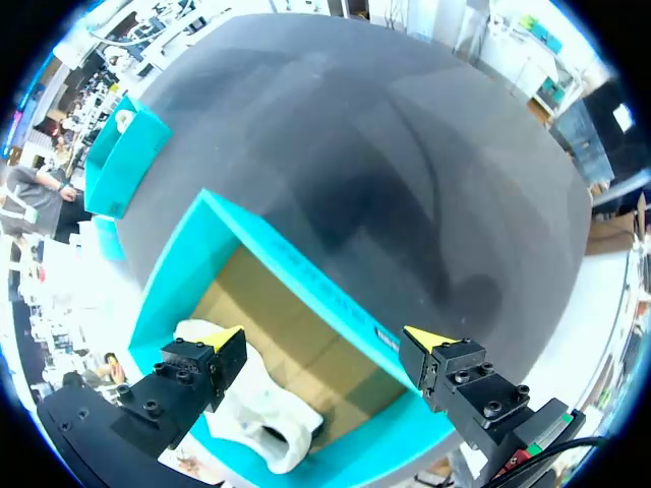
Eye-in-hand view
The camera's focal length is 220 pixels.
The 3D distance between the surface at (253, 207) and the surface at (307, 105) comes to 225 millimeters.
From the lens, the surface at (400, 162) is about 307 millimeters away.
The surface at (382, 185) lies at roughly 308 millimeters from the camera.
